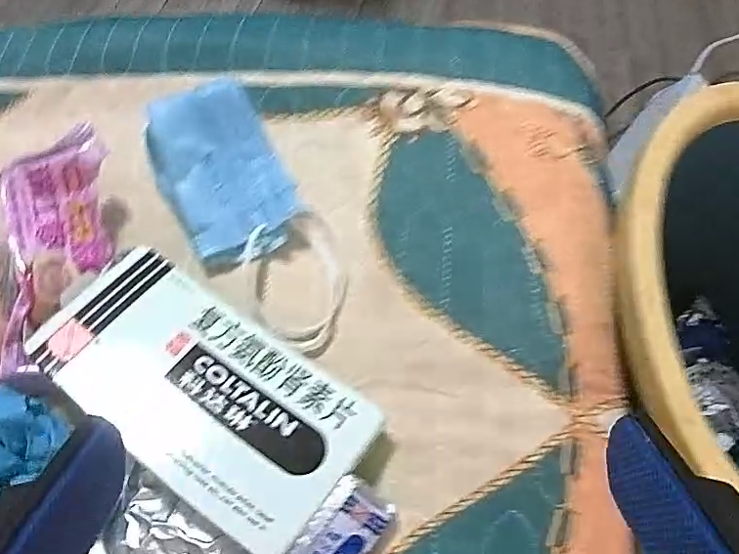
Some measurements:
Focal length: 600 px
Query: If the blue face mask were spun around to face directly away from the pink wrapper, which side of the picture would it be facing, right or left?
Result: right
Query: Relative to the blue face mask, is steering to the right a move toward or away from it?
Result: away from
